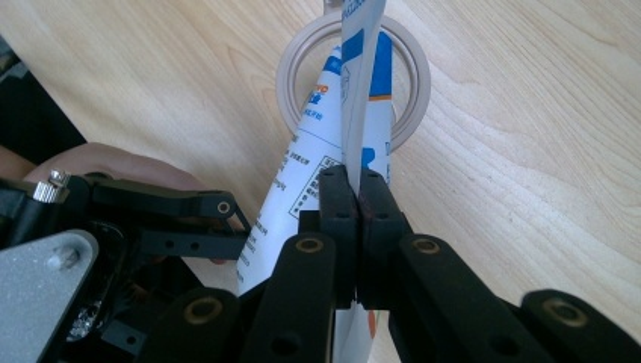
Q1. How far away from the viewer does point x=324, y=282 sit, in cm?
A1. 6.1 centimetres

Q2. How far away from the viewer does point x=531, y=43 sit, in cm?
A2. 25.3 centimetres

Q3. How far away from the viewer does point x=216, y=41 sit, in cm?
A3. 26.8 centimetres

Q4. How far away from the viewer does point x=611, y=106 sit, in cm?
A4. 24.8 centimetres

Q5. How far away from the viewer does point x=121, y=50 sit, in cm?
A5. 27.3 centimetres

Q6. How far away from the viewer does point x=451, y=144 sit, in cm?
A6. 25.3 centimetres

Q7. How far is point x=499, y=289 from where the picture was taken, in cm?
A7. 24.7 centimetres

Q8. Point x=611, y=106 is how far from point x=121, y=50, in cm?
A8. 39.1 centimetres

